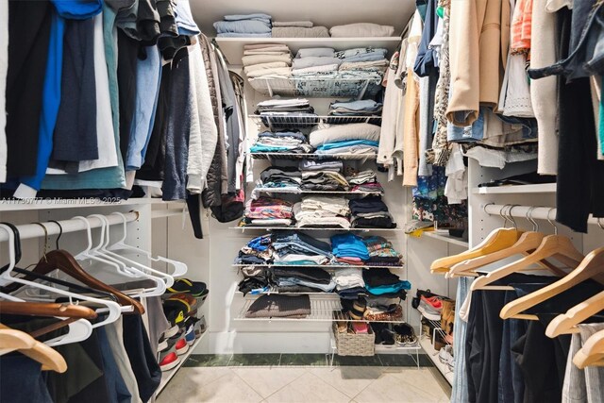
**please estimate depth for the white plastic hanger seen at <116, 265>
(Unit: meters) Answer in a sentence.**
The estimated depth of the white plastic hanger seen at <116, 265> from the camera is 0.934 meters.

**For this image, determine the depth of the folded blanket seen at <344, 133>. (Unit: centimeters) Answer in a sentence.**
The folded blanket seen at <344, 133> appears at a camera distance of 167.4 centimeters.

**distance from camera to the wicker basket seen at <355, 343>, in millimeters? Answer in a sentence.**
The wicker basket seen at <355, 343> is at a depth of 1620 millimeters.

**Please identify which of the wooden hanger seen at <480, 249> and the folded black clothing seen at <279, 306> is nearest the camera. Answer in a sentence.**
From the camera's viewpoint, the closer of the wooden hanger seen at <480, 249> and the folded black clothing seen at <279, 306> is the wooden hanger.

